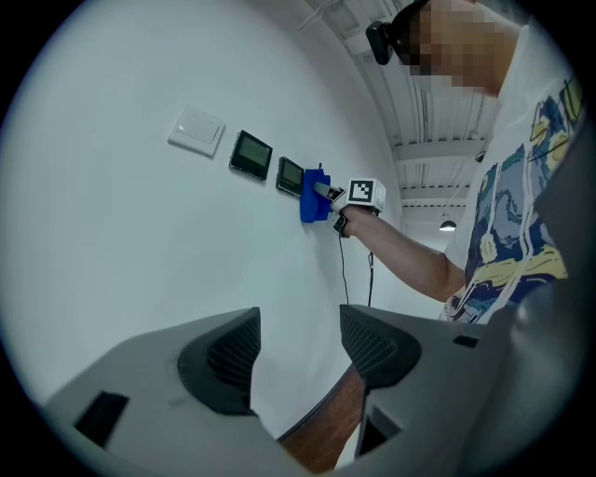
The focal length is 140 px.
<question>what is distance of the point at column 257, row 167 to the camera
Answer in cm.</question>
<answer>27.9 cm</answer>
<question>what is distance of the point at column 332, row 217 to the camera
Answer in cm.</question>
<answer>37.5 cm</answer>
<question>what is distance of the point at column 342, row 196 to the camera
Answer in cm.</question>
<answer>33.9 cm</answer>
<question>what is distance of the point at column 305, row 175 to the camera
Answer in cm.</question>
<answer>38.9 cm</answer>
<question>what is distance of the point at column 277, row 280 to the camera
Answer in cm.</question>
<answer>33.1 cm</answer>
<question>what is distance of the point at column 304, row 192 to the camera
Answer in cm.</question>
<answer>38.9 cm</answer>
